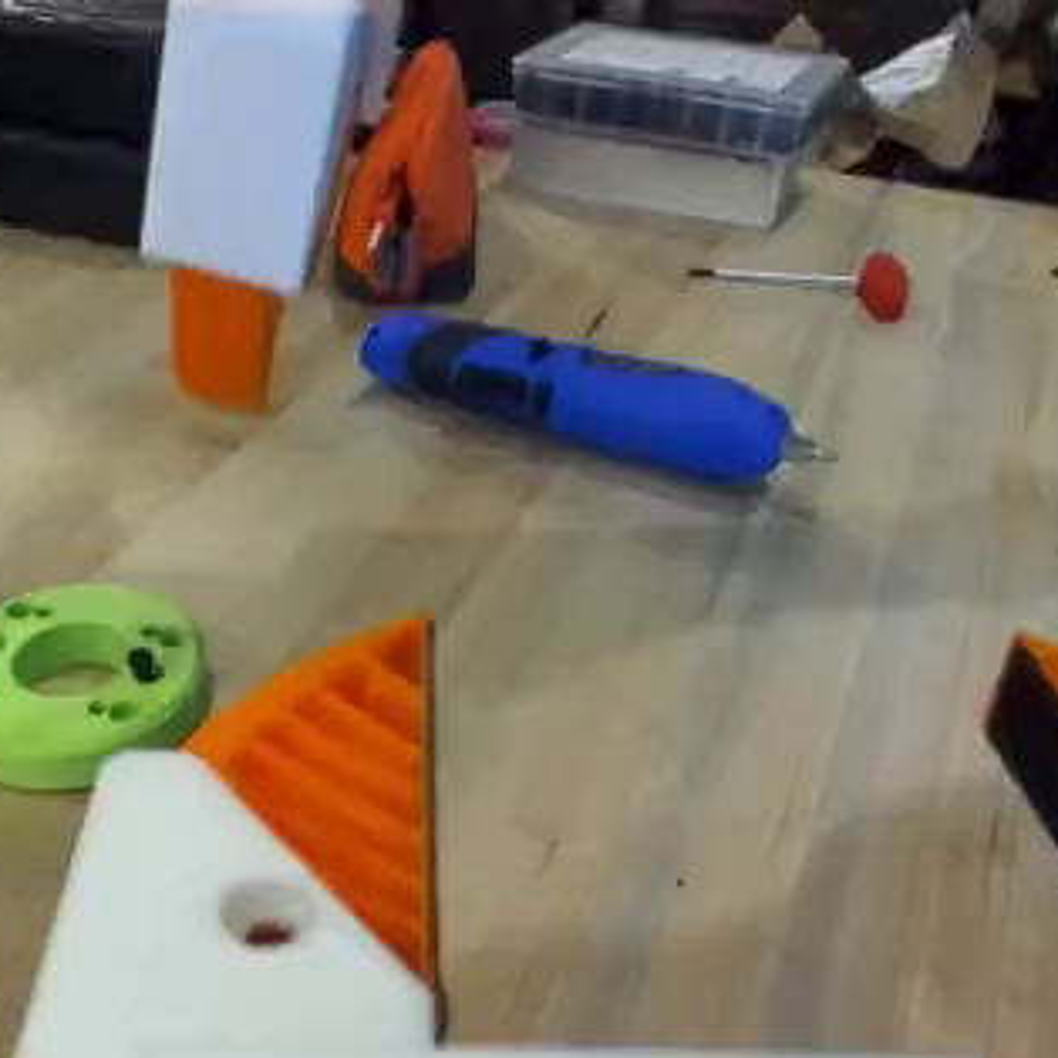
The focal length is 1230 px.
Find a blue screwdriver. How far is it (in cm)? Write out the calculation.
Location: (662, 416)
Edge pixels: (362, 340), (833, 458)
Size in the image = sqrt((833 - 362)^2 + (458 - 340)^2) = 486 px
Physical size: about 22.7 cm
Depth = focal length * physical size / size in the image = 1230 * 22.7 / 486 = 57.5 cm
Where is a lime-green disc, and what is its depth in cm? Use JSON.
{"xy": [72, 678], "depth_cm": 42.8}
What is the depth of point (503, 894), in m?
0.362
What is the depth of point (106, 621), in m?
0.426
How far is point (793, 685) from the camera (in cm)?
44.1
